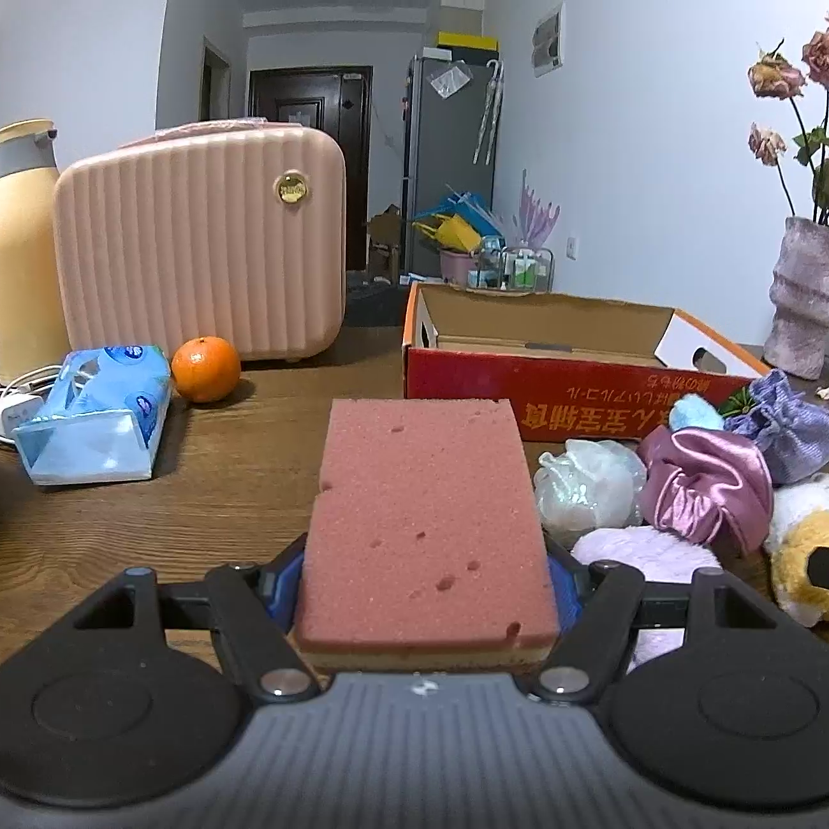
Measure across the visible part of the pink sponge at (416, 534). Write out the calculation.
Real span: about 6.4 cm
Edge pixels: (308, 536), (541, 533)
Span in pixels = sqrt((541 - 308)^2 + (536 - 533)^2) = 233 px
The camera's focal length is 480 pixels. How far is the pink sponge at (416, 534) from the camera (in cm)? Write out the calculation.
Depth = focal length * real span / span in pixels = 480 * 6.4 / 233 = 13.2 cm
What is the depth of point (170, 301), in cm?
39.1
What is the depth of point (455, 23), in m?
2.574
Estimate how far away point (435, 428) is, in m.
0.161
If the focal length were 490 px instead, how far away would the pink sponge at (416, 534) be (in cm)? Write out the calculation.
Depth = focal length * real span / span in pixels = 490 * 6.4 / 233 = 13.5 cm
